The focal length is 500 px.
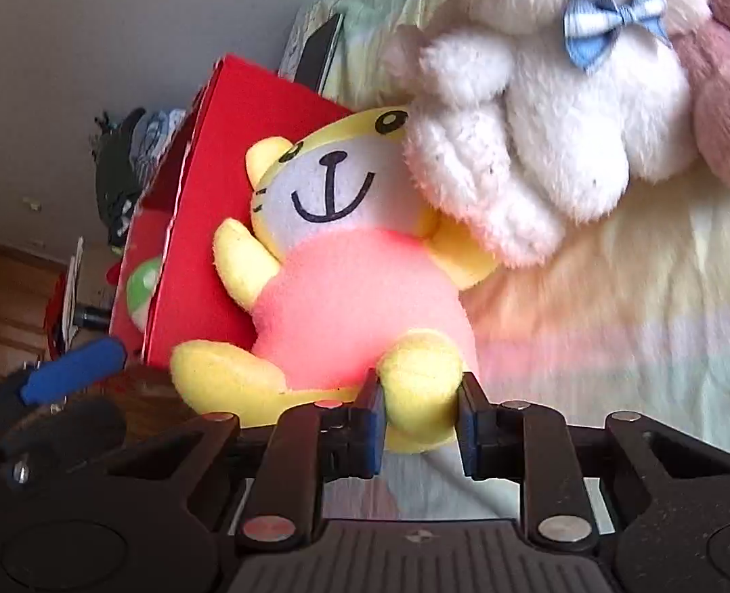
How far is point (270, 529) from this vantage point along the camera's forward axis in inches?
2.36

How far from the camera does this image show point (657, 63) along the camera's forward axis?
0.12 m

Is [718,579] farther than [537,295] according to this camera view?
No

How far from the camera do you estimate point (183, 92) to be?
0.96 m

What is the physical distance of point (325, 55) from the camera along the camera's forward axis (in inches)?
19.09

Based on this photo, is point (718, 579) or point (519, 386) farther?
point (519, 386)

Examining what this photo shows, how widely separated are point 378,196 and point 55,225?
217.5 cm

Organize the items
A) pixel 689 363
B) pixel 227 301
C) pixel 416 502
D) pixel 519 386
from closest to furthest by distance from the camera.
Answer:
1. pixel 689 363
2. pixel 519 386
3. pixel 416 502
4. pixel 227 301

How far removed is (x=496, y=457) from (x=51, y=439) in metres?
0.12

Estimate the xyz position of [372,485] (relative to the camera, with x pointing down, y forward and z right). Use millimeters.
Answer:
(106, 271, 2)

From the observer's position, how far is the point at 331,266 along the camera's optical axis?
0.645 ft

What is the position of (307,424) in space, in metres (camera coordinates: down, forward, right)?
(0.024, 0.092, -0.011)

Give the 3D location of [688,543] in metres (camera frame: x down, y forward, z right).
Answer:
(0.032, 0.047, 0.038)

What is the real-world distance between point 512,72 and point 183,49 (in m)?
0.89

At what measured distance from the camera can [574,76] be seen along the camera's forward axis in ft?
0.42

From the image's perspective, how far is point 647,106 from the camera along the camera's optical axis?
0.13m

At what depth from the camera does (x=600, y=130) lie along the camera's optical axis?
0.13 meters

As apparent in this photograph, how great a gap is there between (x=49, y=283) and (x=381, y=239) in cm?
284.9

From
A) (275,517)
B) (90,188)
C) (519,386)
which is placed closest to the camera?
(275,517)

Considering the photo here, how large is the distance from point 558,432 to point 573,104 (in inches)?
3.82

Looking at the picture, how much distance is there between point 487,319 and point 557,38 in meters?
0.13

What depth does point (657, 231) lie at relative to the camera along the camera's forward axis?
0.16 metres

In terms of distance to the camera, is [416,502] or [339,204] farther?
[416,502]
